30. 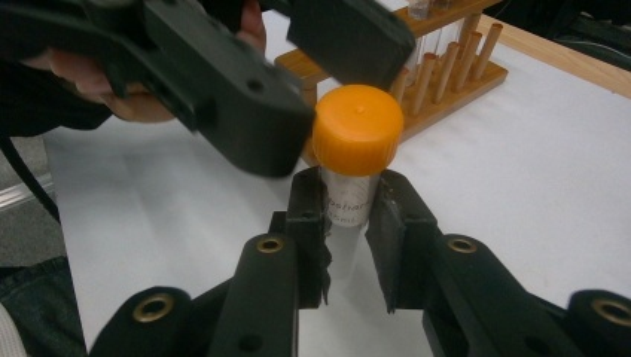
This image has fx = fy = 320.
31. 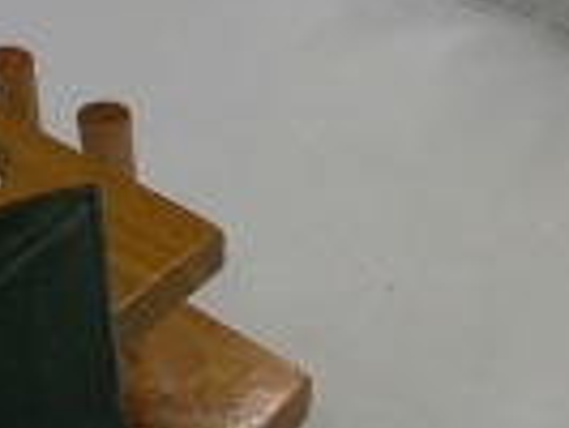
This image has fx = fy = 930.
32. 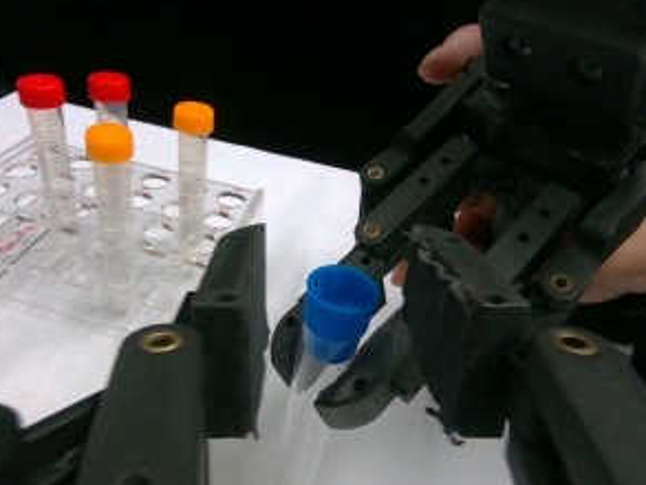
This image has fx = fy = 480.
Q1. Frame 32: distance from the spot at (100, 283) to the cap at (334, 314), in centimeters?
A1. 21.0 cm

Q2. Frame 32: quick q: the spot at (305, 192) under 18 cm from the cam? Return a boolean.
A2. False

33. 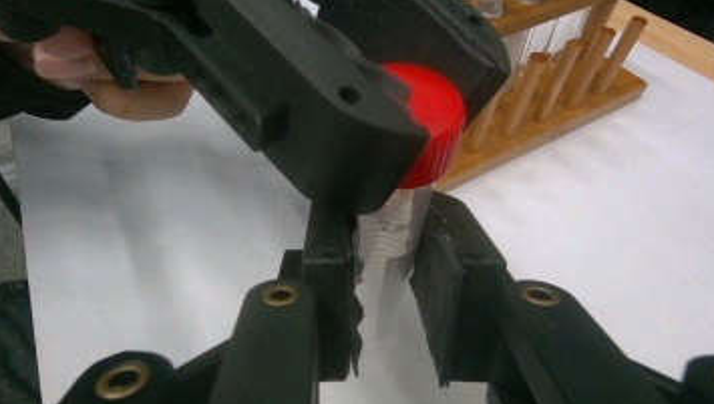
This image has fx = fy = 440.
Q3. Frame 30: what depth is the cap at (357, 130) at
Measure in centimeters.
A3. 5.8 cm

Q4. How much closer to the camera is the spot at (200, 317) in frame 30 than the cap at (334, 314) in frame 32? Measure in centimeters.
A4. 4.1 cm

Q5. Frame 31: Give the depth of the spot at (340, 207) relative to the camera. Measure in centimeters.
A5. 28.6 cm

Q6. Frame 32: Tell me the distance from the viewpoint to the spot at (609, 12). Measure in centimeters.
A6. 12.2 cm

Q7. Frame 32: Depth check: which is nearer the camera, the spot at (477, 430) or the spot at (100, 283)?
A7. The spot at (477, 430)

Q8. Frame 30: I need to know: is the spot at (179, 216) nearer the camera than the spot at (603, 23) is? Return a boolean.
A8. True

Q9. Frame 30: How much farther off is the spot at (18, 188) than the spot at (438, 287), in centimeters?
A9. 106.9 cm

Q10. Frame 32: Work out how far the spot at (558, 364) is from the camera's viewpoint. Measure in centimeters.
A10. 6.4 cm

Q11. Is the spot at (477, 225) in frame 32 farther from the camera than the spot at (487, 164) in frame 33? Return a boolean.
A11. False

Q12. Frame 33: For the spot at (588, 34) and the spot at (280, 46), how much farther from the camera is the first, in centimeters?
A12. 27.0 cm

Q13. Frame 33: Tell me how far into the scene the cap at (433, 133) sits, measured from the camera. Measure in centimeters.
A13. 7.1 cm

